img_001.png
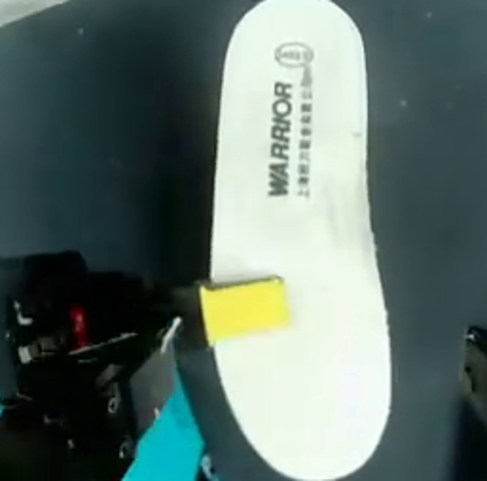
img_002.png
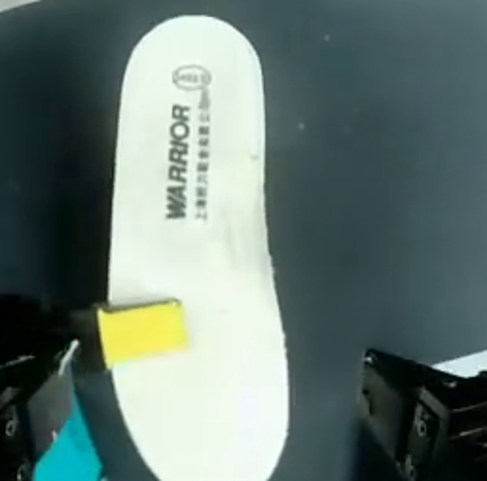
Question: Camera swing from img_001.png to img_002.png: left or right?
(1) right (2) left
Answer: (1) right

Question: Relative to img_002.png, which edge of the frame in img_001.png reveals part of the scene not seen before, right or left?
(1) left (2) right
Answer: (1) left

